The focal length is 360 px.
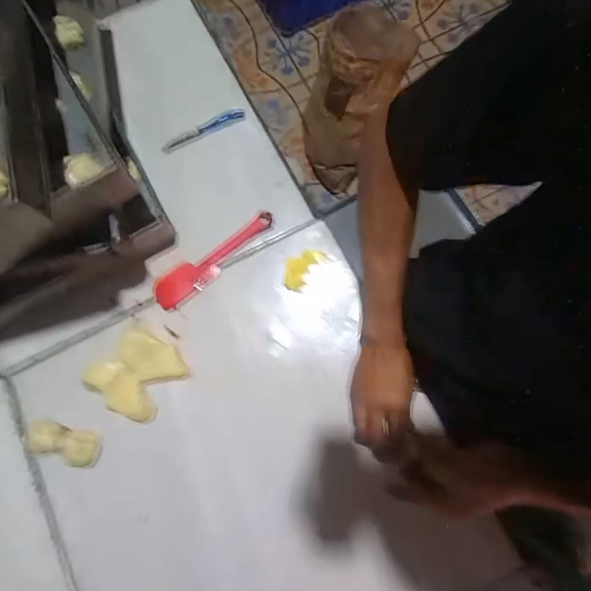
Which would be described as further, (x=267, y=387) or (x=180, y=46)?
(x=180, y=46)

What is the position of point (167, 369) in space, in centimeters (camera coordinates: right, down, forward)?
(-17.2, 10.0, 48.7)

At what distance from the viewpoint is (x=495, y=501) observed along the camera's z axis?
40.9 centimetres

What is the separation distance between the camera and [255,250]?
0.521m

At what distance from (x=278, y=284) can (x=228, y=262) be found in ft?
0.258

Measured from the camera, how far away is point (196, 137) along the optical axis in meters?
0.569

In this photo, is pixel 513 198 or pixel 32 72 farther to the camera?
pixel 32 72

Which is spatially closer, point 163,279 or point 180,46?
point 163,279

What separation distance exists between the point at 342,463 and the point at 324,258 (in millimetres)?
269

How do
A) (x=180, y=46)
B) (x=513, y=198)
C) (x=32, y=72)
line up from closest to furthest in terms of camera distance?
(x=513, y=198) < (x=32, y=72) < (x=180, y=46)

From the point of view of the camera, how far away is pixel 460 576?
0.430m

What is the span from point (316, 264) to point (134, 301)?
0.864ft

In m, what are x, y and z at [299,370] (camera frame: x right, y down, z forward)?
(0.005, 0.102, 0.492)

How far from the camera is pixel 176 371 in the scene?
48.8cm

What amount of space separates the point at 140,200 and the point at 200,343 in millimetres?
229

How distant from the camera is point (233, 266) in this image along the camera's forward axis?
51.6 centimetres

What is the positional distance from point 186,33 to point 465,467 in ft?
2.427

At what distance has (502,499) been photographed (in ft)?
1.337

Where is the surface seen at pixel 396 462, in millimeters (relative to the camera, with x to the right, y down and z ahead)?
(124, 205, 446)

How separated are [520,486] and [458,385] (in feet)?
0.400

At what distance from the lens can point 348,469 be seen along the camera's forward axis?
1.473ft

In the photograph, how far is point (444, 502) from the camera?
42.4 cm

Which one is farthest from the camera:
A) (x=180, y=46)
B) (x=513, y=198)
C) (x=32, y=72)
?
(x=180, y=46)
